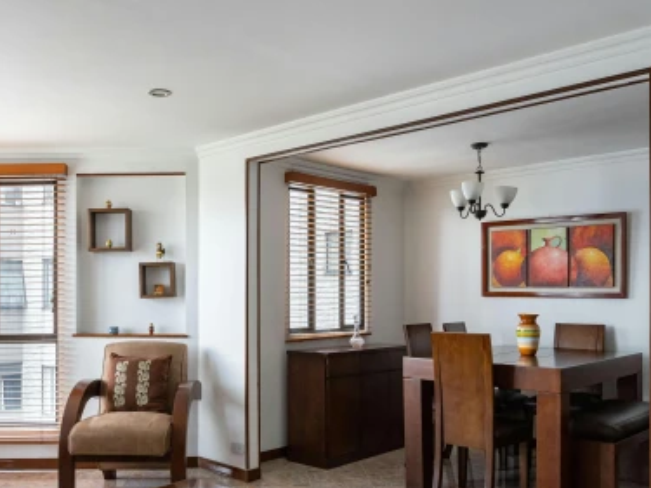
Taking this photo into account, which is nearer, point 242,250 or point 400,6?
point 400,6

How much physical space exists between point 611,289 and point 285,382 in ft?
8.73

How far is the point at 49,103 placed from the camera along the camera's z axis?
12.7ft

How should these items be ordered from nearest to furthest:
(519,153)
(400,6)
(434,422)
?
(400,6)
(434,422)
(519,153)

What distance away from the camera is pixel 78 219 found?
507cm

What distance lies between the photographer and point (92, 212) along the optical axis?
507 cm

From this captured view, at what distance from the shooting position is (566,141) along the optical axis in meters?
5.07

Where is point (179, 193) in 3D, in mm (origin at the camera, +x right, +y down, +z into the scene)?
(-1141, -378, 5147)

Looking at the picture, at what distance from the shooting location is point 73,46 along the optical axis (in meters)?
3.02

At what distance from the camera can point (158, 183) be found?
5162mm

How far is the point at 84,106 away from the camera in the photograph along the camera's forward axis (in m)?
3.95

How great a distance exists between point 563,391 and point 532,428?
547 millimetres

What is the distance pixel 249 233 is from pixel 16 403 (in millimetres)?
2243

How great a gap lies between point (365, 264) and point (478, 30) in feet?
11.1

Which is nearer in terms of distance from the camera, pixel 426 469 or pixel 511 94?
pixel 511 94

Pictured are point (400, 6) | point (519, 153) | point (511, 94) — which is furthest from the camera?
point (519, 153)

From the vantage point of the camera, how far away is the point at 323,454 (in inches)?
193

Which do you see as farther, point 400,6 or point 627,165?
point 627,165

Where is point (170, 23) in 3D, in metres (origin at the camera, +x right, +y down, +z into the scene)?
(-0.64, -0.89, 2.80)

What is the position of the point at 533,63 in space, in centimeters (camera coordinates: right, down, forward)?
(95, -82, 330)

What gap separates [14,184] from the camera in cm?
505

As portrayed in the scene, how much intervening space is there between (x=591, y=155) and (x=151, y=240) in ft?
11.6

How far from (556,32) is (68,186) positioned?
3.63 m
